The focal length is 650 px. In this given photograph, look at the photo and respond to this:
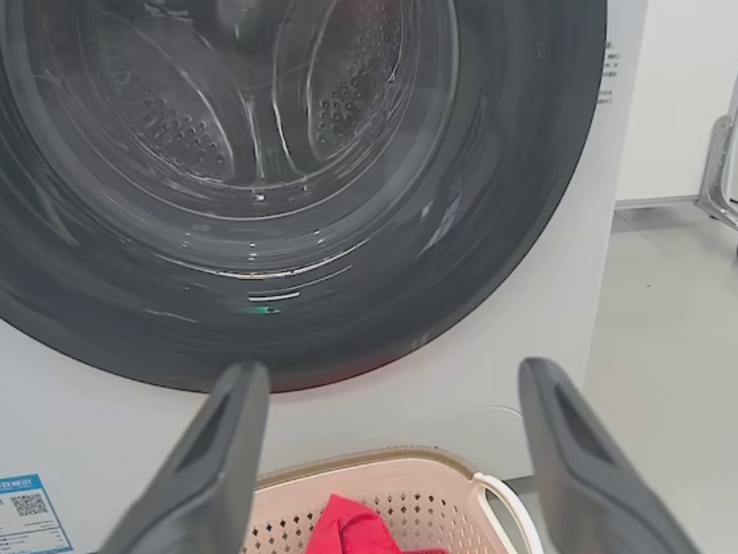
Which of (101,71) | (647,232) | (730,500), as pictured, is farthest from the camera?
(647,232)

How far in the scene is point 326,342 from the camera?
1.575 ft

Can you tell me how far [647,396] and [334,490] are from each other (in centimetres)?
47.7

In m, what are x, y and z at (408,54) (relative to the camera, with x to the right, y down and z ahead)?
(0.028, -0.156, 0.454)

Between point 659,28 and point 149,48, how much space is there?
91.4cm

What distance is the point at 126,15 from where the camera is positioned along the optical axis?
1.403 ft

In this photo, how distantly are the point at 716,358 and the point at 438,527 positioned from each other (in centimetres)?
55.0

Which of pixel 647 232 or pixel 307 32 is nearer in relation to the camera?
pixel 307 32

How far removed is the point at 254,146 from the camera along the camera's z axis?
1.598 feet

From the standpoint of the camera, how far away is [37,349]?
1.596ft

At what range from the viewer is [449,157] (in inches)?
18.21

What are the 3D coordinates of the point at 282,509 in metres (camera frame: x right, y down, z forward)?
(-0.070, 0.190, 0.532)

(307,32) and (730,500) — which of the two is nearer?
(307,32)

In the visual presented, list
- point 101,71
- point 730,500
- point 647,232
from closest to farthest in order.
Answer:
point 101,71, point 730,500, point 647,232

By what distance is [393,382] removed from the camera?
0.56 m

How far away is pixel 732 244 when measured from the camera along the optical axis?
3.942 feet

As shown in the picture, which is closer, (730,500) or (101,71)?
(101,71)

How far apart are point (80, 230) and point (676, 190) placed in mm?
1120

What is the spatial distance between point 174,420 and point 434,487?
223 millimetres

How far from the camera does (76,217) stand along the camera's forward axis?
1.469ft

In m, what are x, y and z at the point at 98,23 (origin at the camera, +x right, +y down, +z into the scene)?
(-0.178, -0.167, 0.424)

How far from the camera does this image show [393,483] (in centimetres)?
55.1

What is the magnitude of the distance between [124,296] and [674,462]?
1.992 feet
